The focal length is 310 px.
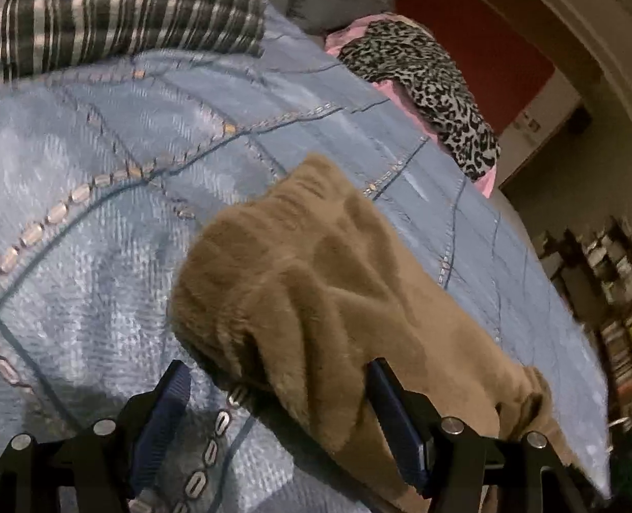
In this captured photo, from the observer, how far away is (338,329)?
0.121 metres

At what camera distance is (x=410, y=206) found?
1.413 feet

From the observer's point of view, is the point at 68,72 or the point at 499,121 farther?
the point at 499,121

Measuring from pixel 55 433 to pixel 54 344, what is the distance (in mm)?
39

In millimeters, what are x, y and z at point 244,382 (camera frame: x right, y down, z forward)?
(-33, 59, 136)

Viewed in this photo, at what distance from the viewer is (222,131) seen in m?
0.268

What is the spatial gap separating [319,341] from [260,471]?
0.071 metres

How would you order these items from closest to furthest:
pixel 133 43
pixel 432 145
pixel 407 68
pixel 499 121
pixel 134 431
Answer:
pixel 134 431
pixel 133 43
pixel 432 145
pixel 407 68
pixel 499 121

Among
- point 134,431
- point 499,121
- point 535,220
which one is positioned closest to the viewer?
point 134,431

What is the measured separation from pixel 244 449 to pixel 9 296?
0.128m

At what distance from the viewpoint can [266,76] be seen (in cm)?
40.0

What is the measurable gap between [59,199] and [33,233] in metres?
0.023

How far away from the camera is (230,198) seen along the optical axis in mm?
224

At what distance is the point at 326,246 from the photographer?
15.5cm

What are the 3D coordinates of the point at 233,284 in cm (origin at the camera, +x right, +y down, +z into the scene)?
(-3.2, 1.1, 11.9)

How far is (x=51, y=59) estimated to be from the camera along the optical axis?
15.3cm

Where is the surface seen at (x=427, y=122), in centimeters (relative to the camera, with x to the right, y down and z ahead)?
(40.0, -47.0, 98.3)

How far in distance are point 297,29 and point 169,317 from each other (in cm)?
81.1

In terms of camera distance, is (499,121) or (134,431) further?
(499,121)

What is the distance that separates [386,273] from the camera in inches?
7.31

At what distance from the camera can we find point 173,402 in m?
0.084

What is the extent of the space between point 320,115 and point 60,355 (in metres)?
0.420

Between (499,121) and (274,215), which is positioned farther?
(499,121)
